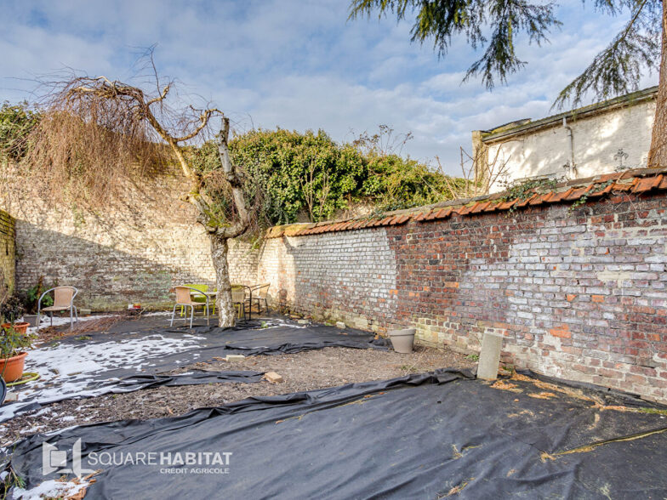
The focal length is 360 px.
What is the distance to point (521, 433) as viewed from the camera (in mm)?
2528

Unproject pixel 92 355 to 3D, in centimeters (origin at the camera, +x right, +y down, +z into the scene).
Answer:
(-338, 148, 499)

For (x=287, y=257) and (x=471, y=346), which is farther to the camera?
(x=287, y=257)

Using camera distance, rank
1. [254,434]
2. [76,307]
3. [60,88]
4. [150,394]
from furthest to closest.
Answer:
[76,307] → [60,88] → [150,394] → [254,434]

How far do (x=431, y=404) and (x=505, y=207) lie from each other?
8.00ft

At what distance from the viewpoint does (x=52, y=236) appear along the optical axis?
8.45 meters

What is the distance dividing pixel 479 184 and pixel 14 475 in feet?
32.7

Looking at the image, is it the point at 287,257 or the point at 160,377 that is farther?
the point at 287,257

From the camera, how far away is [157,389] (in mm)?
3655

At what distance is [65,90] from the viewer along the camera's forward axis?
596cm

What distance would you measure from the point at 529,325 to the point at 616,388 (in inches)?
35.9

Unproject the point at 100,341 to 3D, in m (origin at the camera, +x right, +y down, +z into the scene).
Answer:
(-3.88, 1.52, 5.94)

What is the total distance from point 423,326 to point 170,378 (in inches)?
136

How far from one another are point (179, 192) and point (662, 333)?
9.98 metres

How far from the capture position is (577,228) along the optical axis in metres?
3.57

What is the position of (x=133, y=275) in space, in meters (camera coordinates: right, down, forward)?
(-5.11, 0.64, 9.14)

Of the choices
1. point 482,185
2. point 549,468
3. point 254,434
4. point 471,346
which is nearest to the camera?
point 549,468

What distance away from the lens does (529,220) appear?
400cm

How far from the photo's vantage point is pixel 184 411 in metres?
3.06

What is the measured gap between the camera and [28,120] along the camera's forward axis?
7.87 m

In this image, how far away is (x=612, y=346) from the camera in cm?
328

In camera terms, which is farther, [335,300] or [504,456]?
[335,300]

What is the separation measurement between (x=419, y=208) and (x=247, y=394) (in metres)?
3.61
